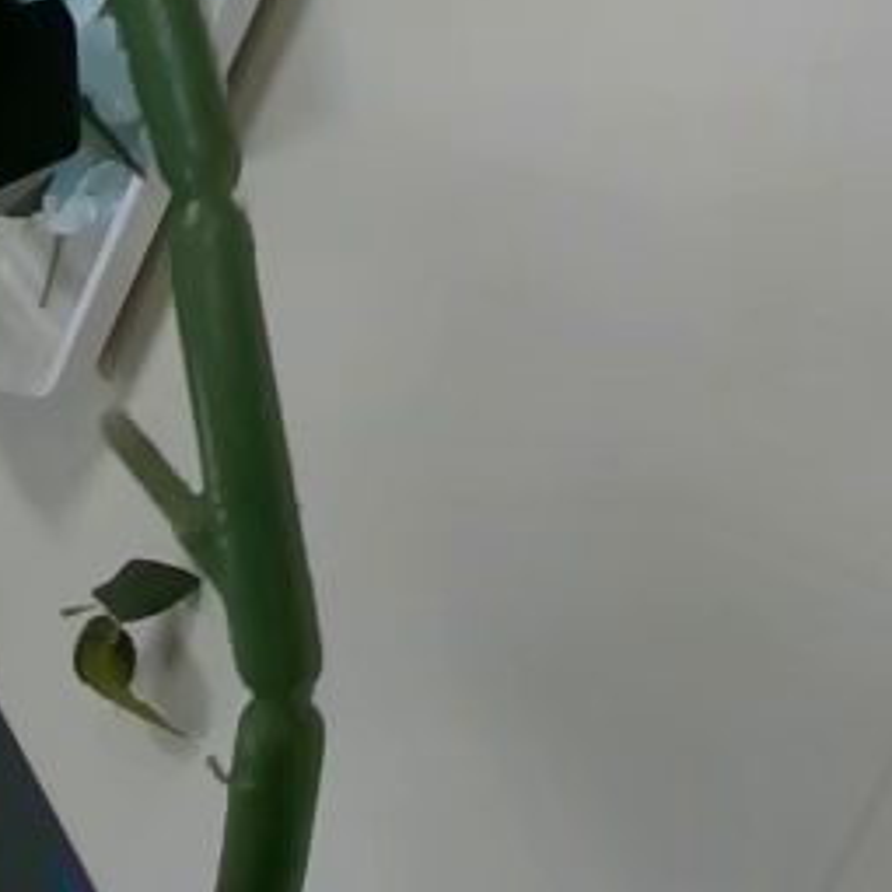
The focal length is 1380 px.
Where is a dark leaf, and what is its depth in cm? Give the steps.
Location: (134, 592)
Edges: (104, 608), (179, 570)
Apparent span = √((179 - 104)² + (608 - 570)²) = 84 px
Real span ≈ 4.2 cm
Depth = focal length · real span / apparent span = 1380 · 4.2 / 84 = 69.0 cm
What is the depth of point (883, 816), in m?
0.40
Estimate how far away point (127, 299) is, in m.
0.81
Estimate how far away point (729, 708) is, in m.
0.45
